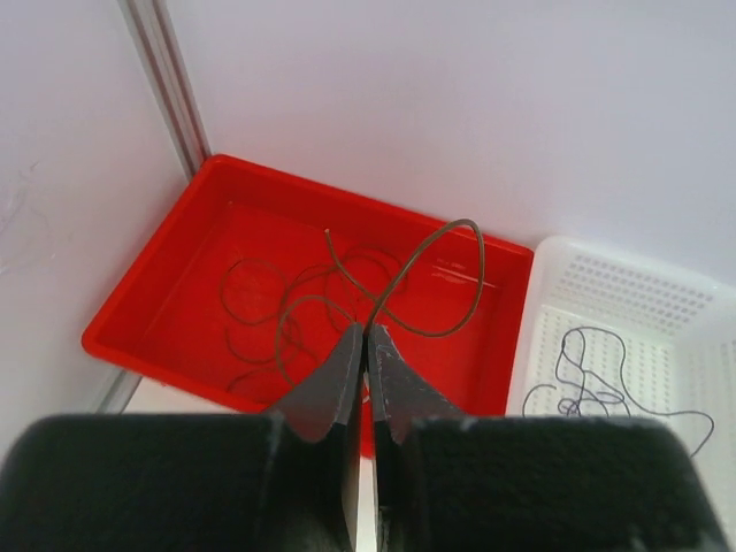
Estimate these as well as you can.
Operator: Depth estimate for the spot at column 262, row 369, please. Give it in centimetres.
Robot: 53.5 cm.
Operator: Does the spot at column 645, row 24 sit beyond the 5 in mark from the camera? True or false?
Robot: True.
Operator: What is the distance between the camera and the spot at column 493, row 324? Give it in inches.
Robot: 21.5 in.
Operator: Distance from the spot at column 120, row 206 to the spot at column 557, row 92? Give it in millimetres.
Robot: 463 mm.
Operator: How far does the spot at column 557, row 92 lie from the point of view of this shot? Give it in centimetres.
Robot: 37.6 cm.
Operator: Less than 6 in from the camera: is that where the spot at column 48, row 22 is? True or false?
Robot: False.
